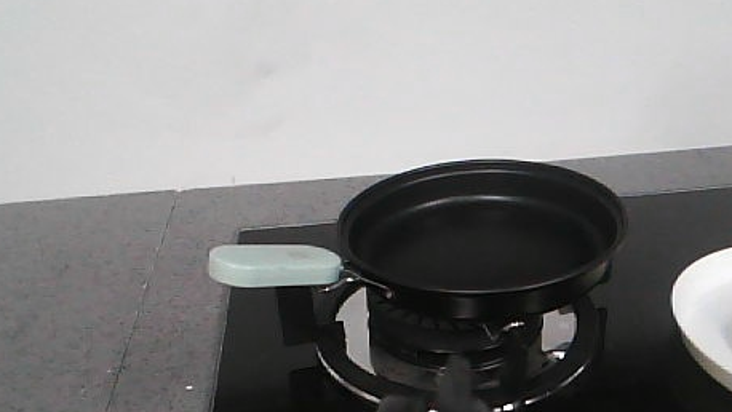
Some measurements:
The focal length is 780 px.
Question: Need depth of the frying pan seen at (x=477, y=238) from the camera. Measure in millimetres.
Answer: 491mm

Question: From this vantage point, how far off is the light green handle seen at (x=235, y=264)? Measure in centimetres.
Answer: 35.5cm

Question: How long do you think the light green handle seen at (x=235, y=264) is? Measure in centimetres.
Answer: 6.3cm

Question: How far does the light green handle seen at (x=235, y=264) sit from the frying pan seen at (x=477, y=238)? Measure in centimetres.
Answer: 18.0cm

